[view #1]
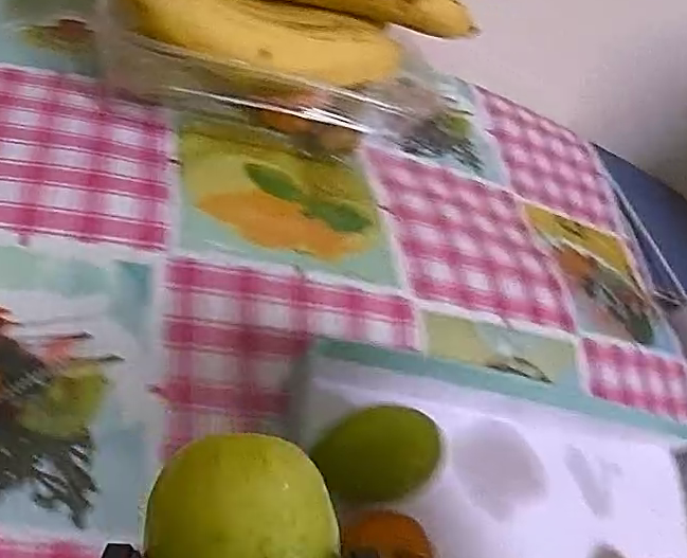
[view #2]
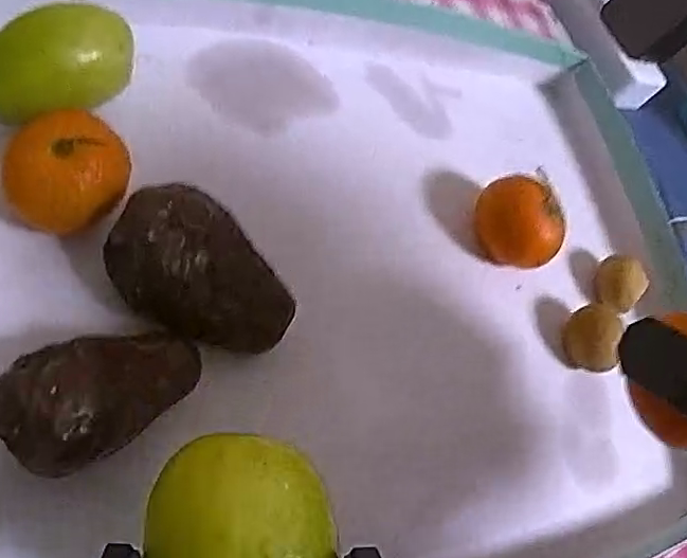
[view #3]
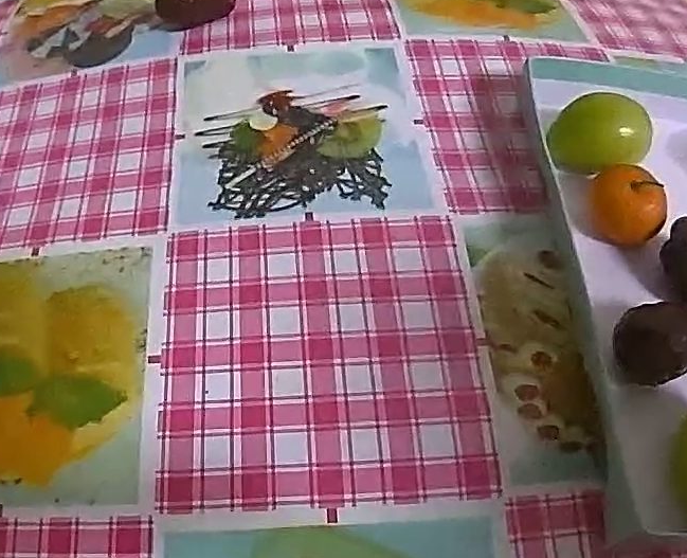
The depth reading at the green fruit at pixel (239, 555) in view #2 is 9.7 cm.
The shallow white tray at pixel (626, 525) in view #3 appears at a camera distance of 18.5 cm.
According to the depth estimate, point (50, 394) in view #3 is 22.7 cm from the camera.
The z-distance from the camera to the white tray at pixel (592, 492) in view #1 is 31.2 cm.
